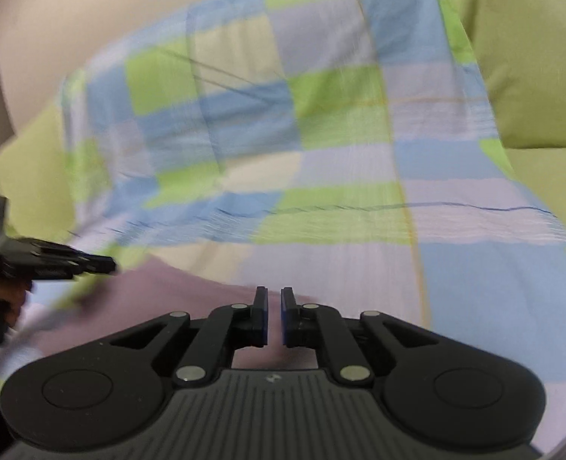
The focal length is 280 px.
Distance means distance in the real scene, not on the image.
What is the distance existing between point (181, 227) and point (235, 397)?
39.7cm

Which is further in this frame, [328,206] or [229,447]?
[328,206]

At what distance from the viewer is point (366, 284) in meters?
0.22

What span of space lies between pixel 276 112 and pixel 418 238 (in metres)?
0.36

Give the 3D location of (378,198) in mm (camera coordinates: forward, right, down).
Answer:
(329, 117, -38)

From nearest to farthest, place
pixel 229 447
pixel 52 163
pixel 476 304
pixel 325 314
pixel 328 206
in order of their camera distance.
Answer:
pixel 229 447 < pixel 325 314 < pixel 476 304 < pixel 328 206 < pixel 52 163

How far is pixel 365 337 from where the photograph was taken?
0.275 feet

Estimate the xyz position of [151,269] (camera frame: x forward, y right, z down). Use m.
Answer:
(0.311, -0.158, 0.047)

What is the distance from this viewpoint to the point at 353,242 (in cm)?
26.7

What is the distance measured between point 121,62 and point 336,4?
0.49 meters

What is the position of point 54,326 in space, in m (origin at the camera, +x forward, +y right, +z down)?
(0.247, -0.283, 0.121)

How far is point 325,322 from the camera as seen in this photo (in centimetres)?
9.2

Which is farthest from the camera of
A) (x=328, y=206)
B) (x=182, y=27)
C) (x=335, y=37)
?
(x=182, y=27)

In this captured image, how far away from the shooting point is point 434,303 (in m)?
0.18

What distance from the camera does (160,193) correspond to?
61.4 centimetres

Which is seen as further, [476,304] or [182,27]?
[182,27]

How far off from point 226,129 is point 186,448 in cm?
55.4

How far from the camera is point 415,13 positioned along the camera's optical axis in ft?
1.13

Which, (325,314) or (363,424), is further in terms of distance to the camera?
(325,314)

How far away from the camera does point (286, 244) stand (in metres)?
0.30

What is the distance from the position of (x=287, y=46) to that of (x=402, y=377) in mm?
521

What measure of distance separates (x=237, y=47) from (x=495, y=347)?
22.31 inches

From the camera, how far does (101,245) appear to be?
0.45 m
